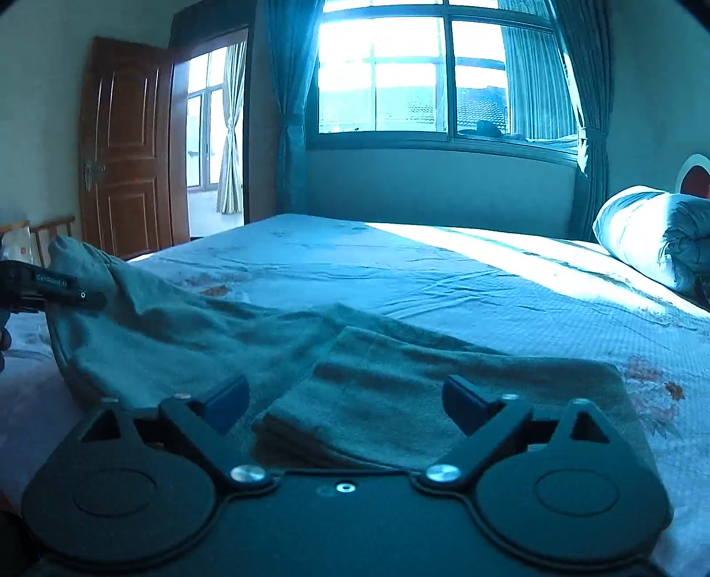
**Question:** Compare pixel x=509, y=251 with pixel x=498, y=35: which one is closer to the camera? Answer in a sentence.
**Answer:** Between pixel x=509, y=251 and pixel x=498, y=35, the one more in the foreground is pixel x=509, y=251.

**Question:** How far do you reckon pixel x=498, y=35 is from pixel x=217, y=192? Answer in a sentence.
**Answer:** The Euclidean distance from pixel x=498, y=35 to pixel x=217, y=192 measures 3.47 m.

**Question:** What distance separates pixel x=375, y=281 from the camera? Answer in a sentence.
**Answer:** Looking through the camera, pixel x=375, y=281 is about 0.54 m away.

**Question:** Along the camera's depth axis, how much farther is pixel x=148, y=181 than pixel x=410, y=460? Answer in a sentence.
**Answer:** In this image, pixel x=148, y=181 is behind pixel x=410, y=460 by roughly 1.79 m.

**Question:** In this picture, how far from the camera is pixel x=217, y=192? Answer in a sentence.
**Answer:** Pixel x=217, y=192 has a depth from the camera of 3.71 m.

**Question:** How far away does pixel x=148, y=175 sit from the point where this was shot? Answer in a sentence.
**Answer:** In camera coordinates, pixel x=148, y=175 has a depth of 1.95 m.

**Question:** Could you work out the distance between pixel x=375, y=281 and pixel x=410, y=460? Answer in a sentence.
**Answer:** Pixel x=410, y=460 lies at a distance from pixel x=375, y=281 of about 0.39 m.

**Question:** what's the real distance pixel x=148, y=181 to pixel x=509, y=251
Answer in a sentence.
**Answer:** Measured in 3D, the distance from pixel x=148, y=181 to pixel x=509, y=251 is 2.32 m.

